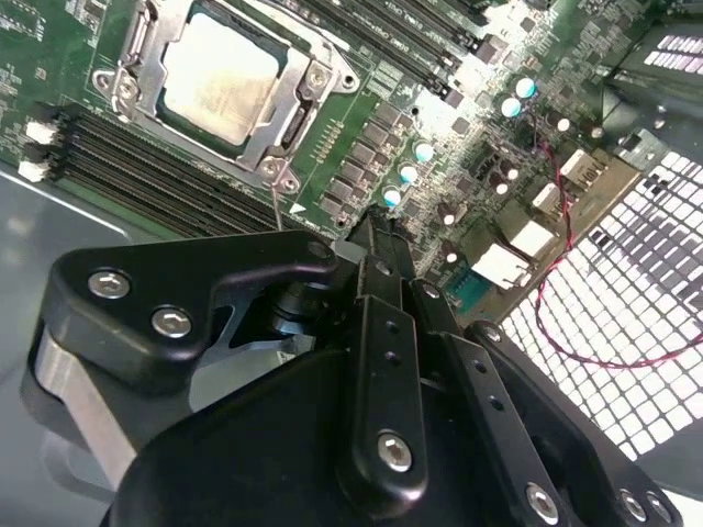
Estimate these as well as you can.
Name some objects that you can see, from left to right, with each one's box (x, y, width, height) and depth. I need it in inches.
green motherboard: [0, 0, 661, 313]; 7.7 in
black RAM slot: [76, 114, 226, 117]; 8.3 in
black RAM slot: [356, 0, 104, 72]; 7.0 in

